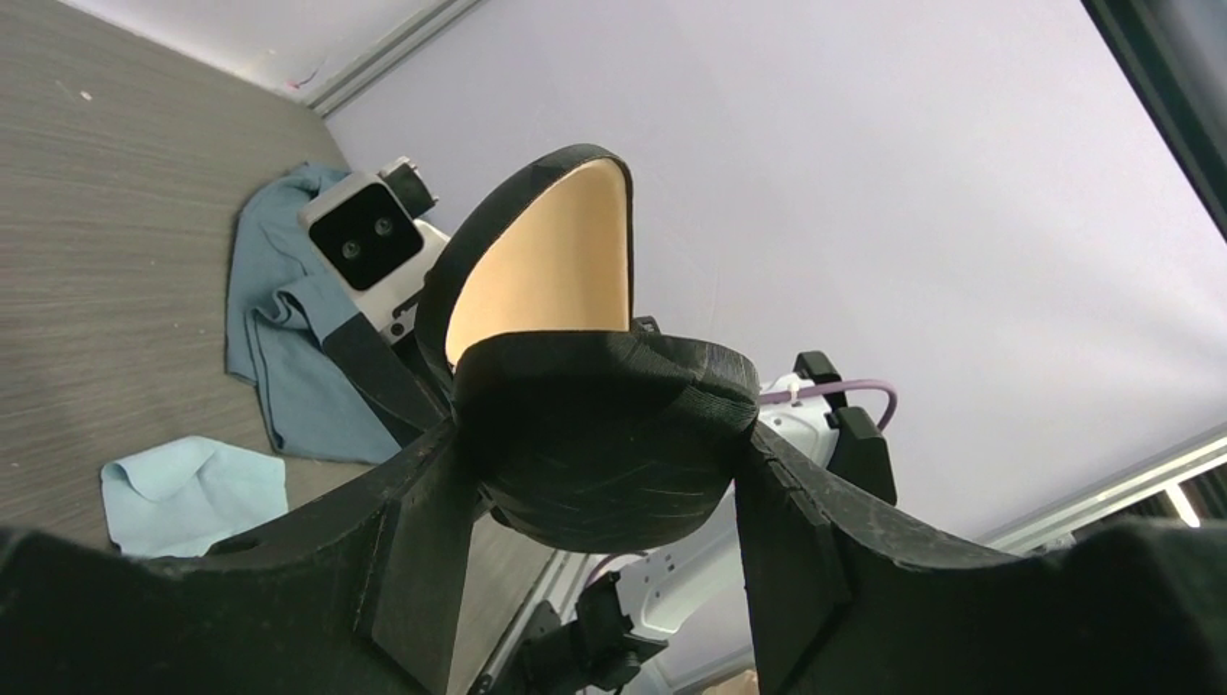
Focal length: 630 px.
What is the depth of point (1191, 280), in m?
0.763
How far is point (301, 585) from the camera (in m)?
0.064
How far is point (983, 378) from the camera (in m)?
0.814
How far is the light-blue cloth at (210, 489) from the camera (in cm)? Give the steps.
True size ≈ 13.2 cm
Edge pixels: (107, 524), (284, 465)
Size in pixels = √((284 - 107)² + (524 - 465)²) = 187 px
Distance = focal length · true size / size in pixels = 630 · 13.2 / 187 = 44.5 cm
